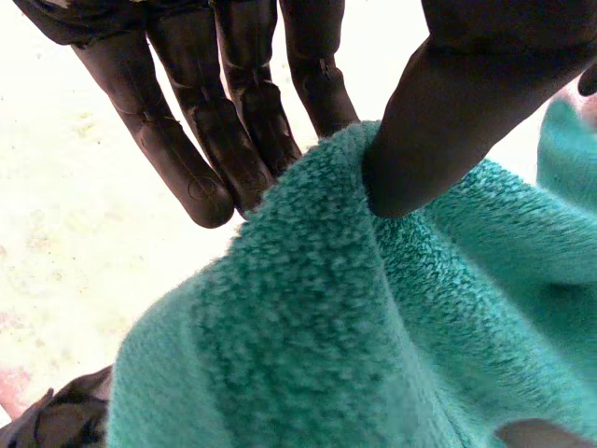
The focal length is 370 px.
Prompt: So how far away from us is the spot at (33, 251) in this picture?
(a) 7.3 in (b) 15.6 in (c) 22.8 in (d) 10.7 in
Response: (c)

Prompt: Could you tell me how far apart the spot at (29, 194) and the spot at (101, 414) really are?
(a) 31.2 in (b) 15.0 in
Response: (b)

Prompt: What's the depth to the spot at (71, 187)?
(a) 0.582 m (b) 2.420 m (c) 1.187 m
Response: (a)

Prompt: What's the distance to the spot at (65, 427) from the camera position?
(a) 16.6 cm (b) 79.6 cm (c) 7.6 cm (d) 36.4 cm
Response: (d)

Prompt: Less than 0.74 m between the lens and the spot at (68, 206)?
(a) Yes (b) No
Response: (a)

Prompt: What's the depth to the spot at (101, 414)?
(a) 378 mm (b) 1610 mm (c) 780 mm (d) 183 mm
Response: (a)

